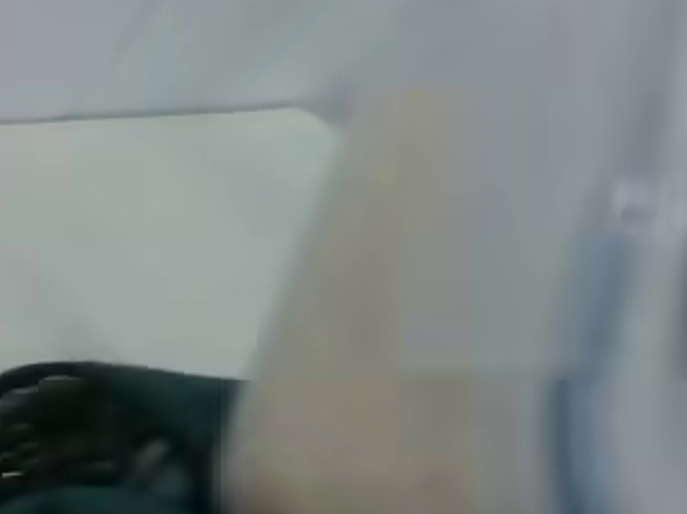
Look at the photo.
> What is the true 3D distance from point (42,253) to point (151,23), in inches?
approximately 5.4 in
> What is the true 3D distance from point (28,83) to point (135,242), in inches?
approximately 3.2 in
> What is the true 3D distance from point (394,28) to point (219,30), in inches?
approximately 8.2 in
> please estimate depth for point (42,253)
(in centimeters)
approximately 55.0 cm
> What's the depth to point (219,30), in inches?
approximately 27.3 in
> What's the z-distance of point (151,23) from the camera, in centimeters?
approximately 63.3 cm
